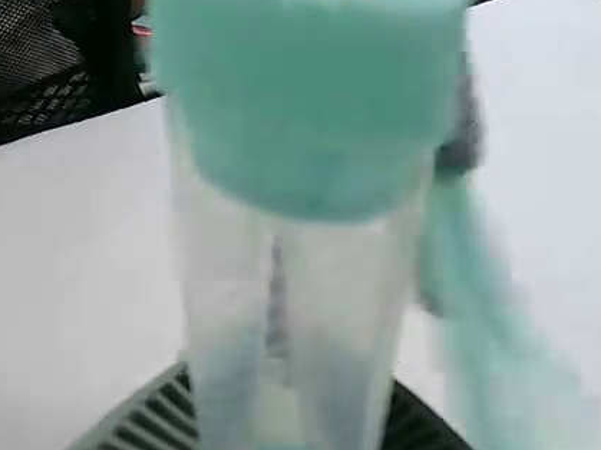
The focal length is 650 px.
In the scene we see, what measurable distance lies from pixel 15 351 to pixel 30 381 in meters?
0.021

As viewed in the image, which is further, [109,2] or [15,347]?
[109,2]

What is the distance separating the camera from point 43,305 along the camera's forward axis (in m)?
0.317

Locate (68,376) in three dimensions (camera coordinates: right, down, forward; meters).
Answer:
(-0.101, 0.066, 0.286)

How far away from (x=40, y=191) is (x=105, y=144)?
0.053 metres

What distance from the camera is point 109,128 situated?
0.430 meters

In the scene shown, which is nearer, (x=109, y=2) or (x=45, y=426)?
(x=45, y=426)

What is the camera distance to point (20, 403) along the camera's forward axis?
27.7cm

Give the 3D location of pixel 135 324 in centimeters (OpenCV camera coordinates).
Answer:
(-7.7, 4.7, 30.4)

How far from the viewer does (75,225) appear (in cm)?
35.9

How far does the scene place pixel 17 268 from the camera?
33.6cm

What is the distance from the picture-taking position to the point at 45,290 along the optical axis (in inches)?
12.75

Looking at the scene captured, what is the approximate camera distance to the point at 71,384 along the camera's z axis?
28.2 centimetres

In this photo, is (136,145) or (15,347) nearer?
(15,347)

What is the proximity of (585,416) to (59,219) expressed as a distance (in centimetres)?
28.1

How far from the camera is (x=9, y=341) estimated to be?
302mm

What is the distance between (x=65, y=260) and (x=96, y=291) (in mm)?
32
